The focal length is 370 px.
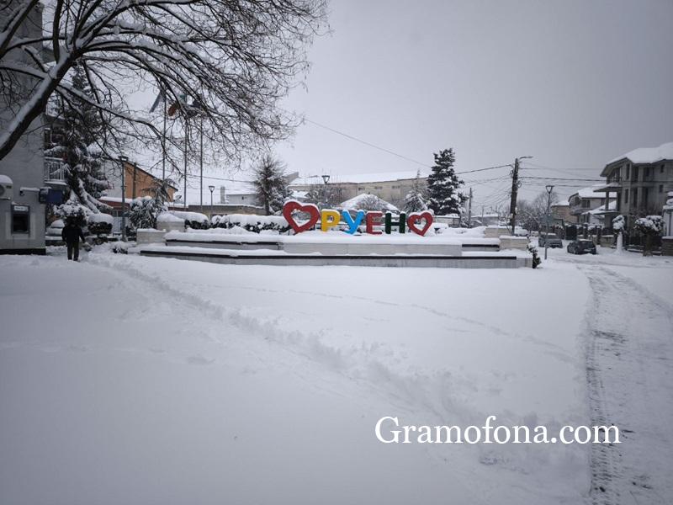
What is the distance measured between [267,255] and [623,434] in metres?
13.0

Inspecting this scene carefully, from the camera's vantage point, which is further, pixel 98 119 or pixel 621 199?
pixel 621 199

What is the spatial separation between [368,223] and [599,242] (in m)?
39.0

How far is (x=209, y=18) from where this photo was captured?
830 centimetres

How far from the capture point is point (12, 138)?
7629 millimetres

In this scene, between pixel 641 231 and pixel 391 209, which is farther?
pixel 391 209

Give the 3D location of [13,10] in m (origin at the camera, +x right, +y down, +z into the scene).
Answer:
(-7.12, -5.34, 8.24)

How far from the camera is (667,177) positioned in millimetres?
42125

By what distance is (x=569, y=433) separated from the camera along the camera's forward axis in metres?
3.60

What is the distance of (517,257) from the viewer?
688 inches

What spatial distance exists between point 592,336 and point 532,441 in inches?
175

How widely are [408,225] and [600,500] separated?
18.3m

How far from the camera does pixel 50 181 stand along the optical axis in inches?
1118

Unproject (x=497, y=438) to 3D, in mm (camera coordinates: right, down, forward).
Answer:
(1480, 1712, 3430)

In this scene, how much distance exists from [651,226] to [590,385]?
32.5 m

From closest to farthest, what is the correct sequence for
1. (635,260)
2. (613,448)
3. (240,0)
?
(613,448) → (240,0) → (635,260)

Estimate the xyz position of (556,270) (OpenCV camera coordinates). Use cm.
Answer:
(1038, 85, 1761)

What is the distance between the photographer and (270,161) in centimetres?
4275

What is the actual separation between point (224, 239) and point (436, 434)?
47.3 feet

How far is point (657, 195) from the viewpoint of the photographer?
4359cm

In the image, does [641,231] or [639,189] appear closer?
[641,231]

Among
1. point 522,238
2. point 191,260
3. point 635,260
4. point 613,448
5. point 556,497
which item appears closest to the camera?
point 556,497

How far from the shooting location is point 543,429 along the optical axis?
11.8 ft
